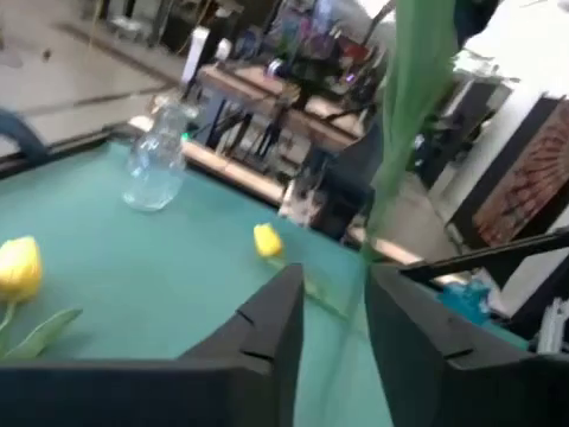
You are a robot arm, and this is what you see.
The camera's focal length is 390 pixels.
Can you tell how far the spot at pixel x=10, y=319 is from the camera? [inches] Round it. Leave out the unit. 11
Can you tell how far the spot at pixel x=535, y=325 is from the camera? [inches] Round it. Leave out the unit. 23
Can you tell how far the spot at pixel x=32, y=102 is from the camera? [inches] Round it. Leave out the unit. 101
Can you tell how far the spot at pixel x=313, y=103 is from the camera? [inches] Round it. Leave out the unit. 66
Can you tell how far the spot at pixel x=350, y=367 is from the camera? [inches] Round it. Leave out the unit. 16
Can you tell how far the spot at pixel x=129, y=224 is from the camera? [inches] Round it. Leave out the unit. 18
